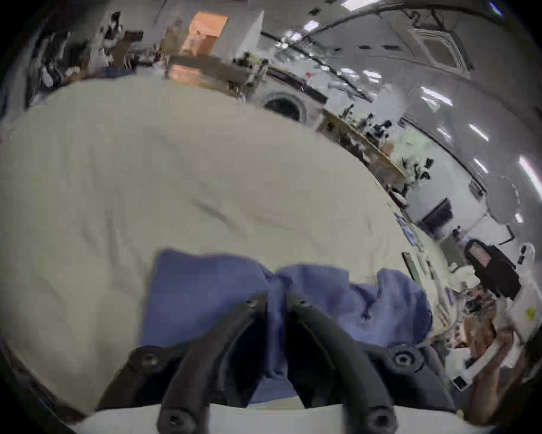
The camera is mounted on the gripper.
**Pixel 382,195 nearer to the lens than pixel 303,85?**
Yes

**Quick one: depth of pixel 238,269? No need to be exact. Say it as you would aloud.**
Thirteen centimetres

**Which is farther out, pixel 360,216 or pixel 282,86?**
Pixel 282,86

